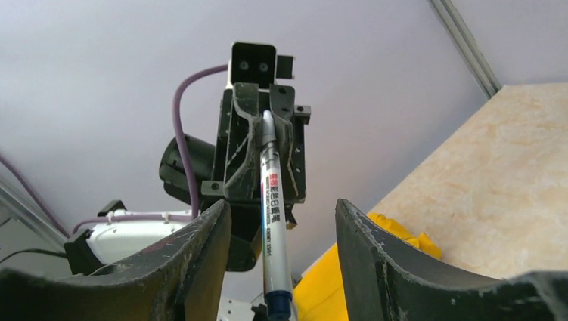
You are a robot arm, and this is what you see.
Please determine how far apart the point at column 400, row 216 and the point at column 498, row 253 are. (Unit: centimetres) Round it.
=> 24
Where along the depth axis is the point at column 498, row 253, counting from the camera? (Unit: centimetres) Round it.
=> 47
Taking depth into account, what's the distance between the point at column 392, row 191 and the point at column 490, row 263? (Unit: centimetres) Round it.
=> 33
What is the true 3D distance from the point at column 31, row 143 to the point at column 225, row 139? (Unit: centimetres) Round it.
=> 64
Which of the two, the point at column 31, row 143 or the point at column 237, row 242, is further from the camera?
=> point at column 31, row 143
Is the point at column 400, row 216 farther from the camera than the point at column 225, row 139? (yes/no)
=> Yes
